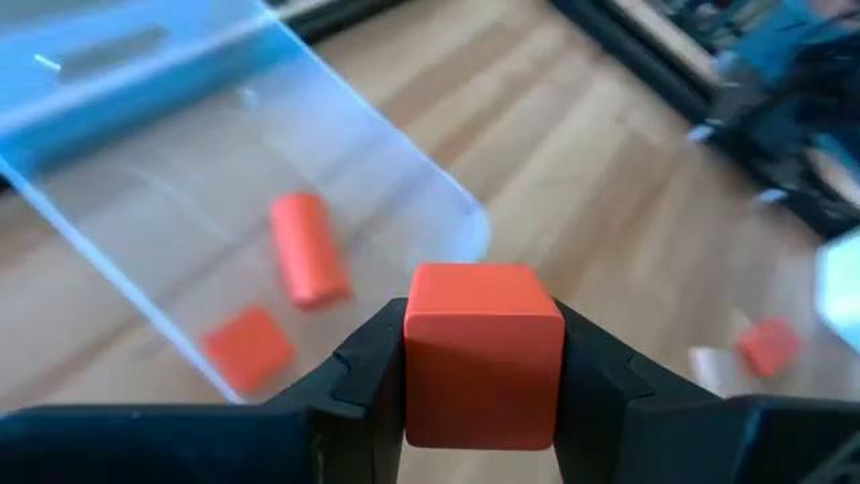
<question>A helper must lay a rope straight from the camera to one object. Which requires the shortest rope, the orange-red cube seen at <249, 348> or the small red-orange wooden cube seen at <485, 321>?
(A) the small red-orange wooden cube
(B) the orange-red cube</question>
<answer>A</answer>
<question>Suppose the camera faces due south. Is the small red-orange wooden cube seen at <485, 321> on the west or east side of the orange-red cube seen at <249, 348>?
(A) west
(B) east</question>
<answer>A</answer>
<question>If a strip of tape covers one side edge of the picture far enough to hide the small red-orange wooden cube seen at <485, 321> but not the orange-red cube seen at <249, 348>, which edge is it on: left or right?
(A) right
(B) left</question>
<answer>A</answer>
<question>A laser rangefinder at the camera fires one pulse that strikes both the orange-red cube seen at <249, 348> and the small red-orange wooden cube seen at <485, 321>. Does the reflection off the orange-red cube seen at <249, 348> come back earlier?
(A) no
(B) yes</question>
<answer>A</answer>
